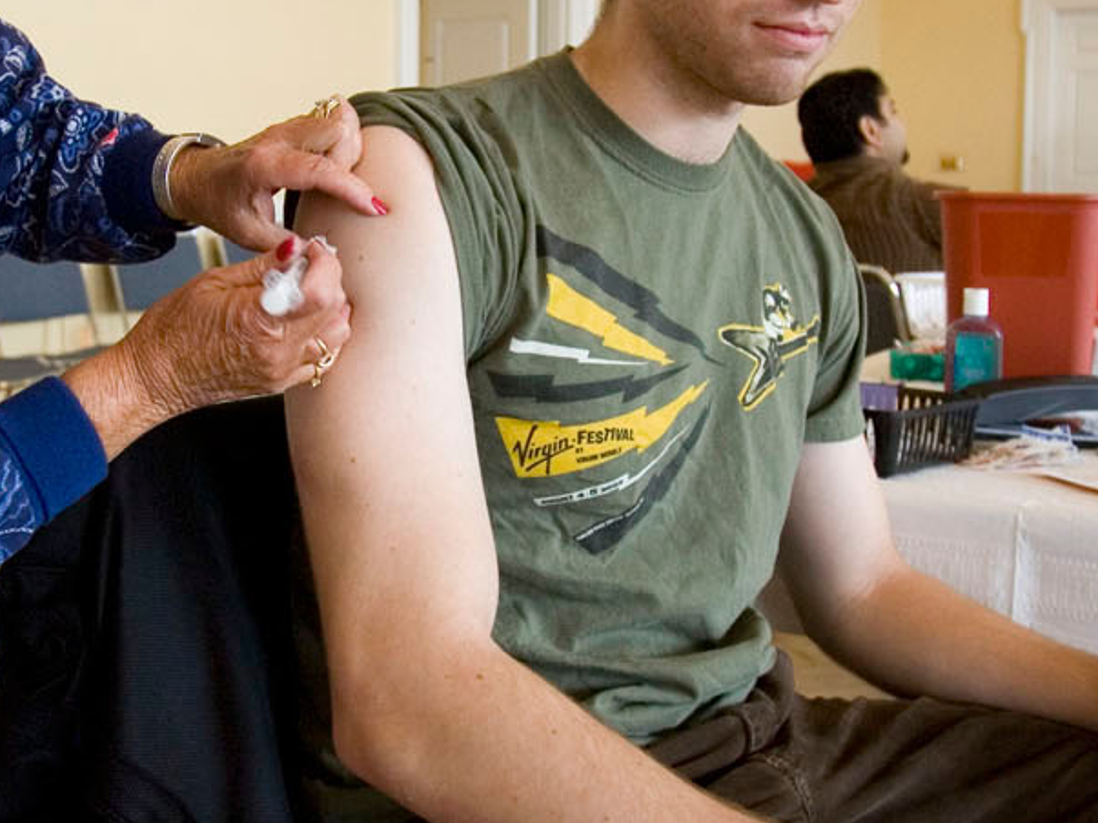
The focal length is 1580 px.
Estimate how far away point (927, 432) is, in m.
1.703
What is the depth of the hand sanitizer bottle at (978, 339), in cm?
200.6
